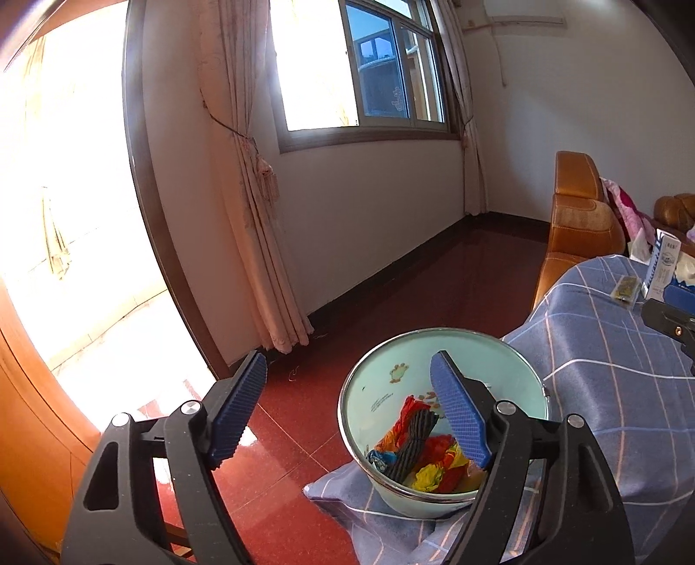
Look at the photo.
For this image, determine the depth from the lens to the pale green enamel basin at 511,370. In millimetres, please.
265 mm
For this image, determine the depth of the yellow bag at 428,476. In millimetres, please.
249 mm
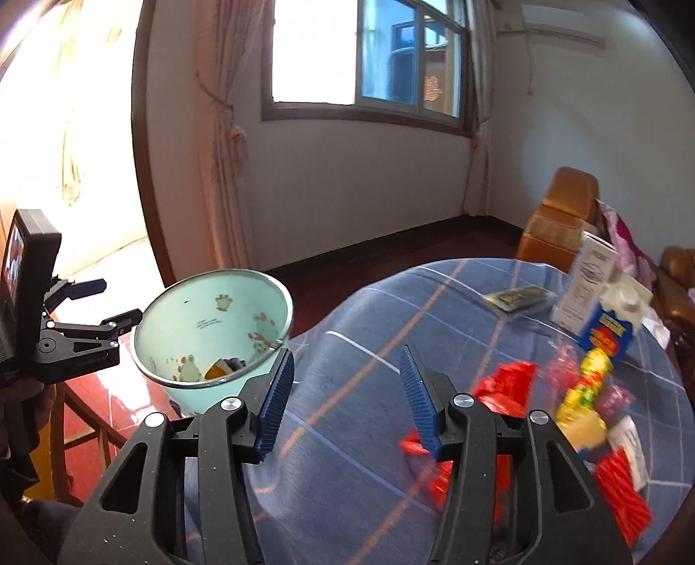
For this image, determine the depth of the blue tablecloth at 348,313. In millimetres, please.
300 mm
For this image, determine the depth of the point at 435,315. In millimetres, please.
293 mm
